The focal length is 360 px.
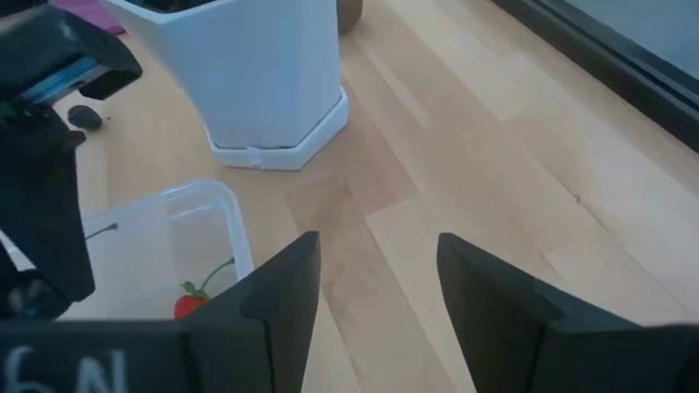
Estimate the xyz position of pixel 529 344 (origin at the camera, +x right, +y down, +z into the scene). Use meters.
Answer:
(0.033, 0.027, 0.065)

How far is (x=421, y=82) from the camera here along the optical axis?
1.080 ft

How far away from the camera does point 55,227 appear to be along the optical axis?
0.149 meters

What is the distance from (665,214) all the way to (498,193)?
10.4 cm

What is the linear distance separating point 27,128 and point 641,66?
0.398m

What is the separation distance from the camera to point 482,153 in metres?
0.278

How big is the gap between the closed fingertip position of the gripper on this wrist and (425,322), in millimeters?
127

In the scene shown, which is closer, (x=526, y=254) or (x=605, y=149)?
(x=526, y=254)

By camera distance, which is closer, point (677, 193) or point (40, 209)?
point (40, 209)

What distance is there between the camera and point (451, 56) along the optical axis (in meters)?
0.344

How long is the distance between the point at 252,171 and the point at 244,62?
10.7 centimetres

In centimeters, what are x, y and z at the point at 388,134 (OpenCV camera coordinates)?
(3.3, -5.1, 30.0)

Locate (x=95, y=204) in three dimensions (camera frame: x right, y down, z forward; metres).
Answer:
(-0.212, 0.007, 0.298)

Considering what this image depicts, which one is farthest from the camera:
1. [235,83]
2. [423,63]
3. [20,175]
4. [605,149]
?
[423,63]

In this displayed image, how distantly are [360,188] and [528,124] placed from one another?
14.5 cm

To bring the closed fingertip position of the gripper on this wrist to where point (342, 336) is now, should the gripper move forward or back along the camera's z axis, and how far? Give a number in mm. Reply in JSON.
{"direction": "forward", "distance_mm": 109}

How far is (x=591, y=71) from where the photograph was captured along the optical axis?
12.12 inches

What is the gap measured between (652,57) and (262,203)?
0.334m

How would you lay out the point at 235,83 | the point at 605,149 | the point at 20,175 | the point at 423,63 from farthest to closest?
1. the point at 423,63
2. the point at 605,149
3. the point at 235,83
4. the point at 20,175

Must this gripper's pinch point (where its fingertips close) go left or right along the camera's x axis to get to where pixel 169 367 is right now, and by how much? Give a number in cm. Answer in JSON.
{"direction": "left", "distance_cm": 2.9}

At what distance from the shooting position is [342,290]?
0.234 metres

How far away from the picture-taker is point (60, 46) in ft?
0.419

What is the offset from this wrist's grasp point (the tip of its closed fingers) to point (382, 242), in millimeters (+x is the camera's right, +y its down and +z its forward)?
(13, 14, 139)

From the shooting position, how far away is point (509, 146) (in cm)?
27.8

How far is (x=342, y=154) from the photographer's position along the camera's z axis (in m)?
0.294

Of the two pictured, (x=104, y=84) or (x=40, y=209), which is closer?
(x=40, y=209)

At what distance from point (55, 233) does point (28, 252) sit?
11 millimetres
